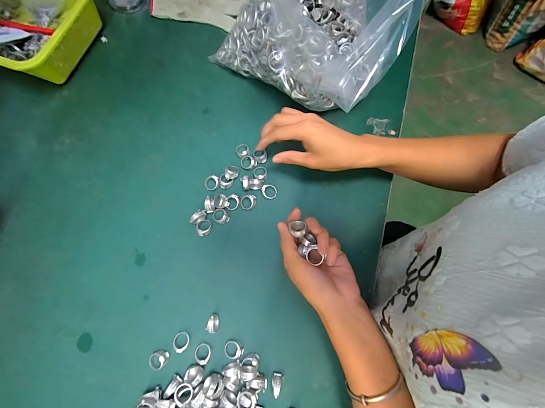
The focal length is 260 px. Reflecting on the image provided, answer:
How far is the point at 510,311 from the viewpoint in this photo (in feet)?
0.527

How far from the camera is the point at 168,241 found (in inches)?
14.61

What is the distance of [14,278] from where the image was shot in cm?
37.2

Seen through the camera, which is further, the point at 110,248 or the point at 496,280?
the point at 110,248

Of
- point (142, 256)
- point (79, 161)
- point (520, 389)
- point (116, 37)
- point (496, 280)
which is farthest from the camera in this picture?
point (116, 37)

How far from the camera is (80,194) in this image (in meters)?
0.395

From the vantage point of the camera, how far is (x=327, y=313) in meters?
0.273

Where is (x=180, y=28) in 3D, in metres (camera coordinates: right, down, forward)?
(-0.168, -0.320, 0.476)

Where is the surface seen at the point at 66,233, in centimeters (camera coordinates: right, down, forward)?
(-30.0, 4.3, 38.0)

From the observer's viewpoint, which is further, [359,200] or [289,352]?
[359,200]

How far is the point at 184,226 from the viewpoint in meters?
0.377

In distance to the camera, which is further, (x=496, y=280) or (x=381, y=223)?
(x=381, y=223)

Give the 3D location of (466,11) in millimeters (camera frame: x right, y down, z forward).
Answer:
(1000, -991, 1346)

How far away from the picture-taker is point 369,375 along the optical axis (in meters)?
0.260

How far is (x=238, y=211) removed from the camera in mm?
377

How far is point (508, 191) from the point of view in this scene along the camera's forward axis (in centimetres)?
20.3

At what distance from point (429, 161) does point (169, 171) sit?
364 mm

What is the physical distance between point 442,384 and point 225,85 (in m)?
0.458

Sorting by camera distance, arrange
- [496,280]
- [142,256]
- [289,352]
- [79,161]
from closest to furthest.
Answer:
1. [496,280]
2. [289,352]
3. [142,256]
4. [79,161]

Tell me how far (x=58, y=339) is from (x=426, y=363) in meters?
0.425

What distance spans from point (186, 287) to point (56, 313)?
0.570ft

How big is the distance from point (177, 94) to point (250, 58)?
143 mm

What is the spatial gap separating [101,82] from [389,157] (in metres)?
0.480
